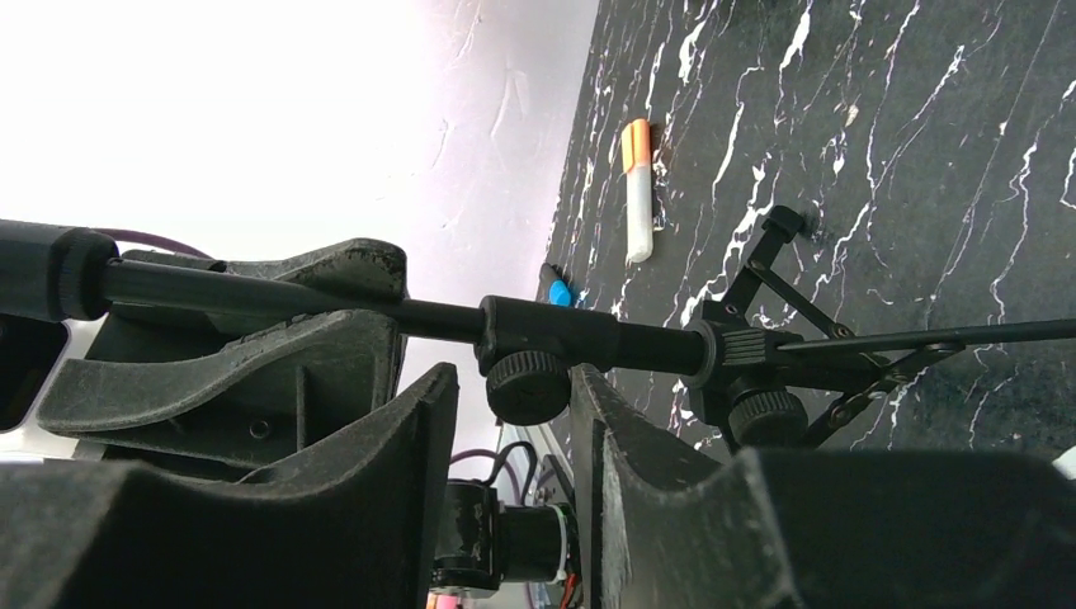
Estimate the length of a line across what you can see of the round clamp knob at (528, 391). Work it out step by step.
Actual size ≈ 2.0 cm
Edge pixels: (528, 352), (528, 425)
Size in pixels = 425 − 352 = 73 px
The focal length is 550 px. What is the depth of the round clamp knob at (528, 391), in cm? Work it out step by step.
Distance = focal length × actual size / size in pixels = 550 × 2.0 / 73 = 15.1 cm
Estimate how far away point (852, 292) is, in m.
0.23
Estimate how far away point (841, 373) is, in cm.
17.2
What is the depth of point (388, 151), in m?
0.64
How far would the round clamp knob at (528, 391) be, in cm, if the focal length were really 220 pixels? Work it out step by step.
Distance = focal length × actual size / size in pixels = 220 × 2.0 / 73 = 6.0 cm
